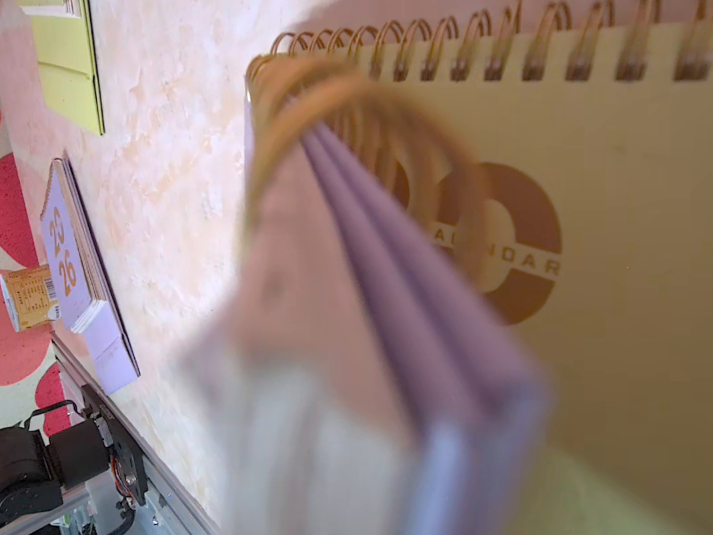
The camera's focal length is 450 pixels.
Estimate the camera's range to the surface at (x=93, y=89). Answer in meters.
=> 0.297 meters
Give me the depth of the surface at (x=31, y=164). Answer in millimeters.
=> 513 millimeters
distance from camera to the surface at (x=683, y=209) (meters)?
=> 0.091 meters
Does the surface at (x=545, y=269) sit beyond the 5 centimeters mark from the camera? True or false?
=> True
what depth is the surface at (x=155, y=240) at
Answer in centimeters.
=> 28.6 centimeters
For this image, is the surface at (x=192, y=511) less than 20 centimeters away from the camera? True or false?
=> False
